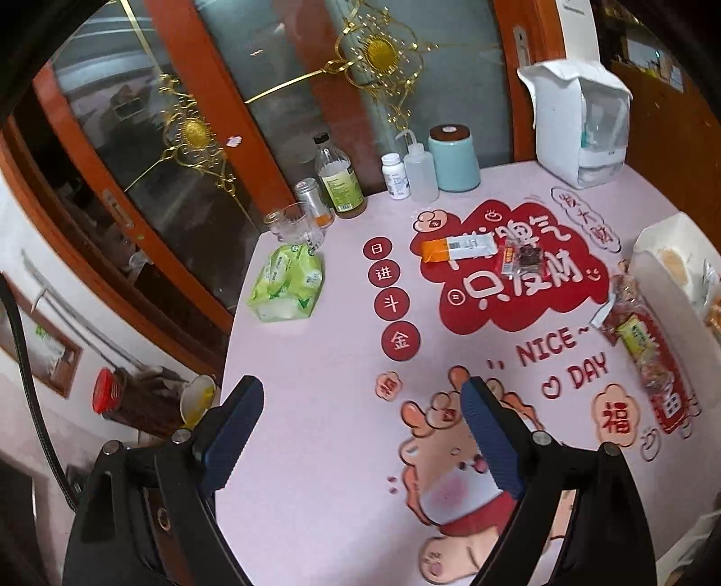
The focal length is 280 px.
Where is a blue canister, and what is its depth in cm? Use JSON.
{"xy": [449, 141], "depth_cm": 46.0}
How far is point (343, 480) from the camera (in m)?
0.287
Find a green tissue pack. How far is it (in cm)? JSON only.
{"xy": [286, 290], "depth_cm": 44.9}
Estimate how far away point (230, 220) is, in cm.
69.6
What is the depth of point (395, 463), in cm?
28.4
